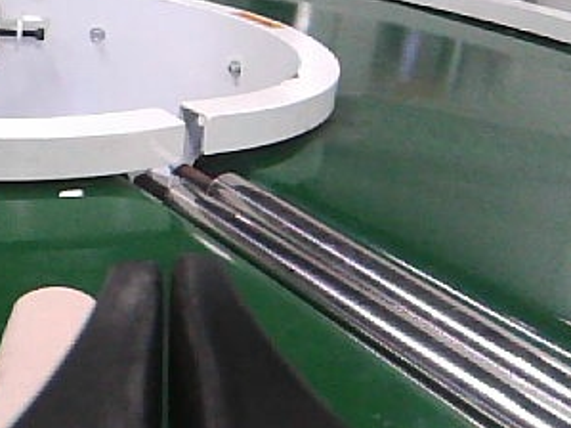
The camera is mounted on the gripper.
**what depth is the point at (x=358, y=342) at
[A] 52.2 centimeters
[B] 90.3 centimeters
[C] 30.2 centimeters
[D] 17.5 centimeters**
A

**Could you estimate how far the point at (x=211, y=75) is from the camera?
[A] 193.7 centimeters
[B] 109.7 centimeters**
B

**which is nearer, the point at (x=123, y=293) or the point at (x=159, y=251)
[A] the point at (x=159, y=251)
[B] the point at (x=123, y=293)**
B

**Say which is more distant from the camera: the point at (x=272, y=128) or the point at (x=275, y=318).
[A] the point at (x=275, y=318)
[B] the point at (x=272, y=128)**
B

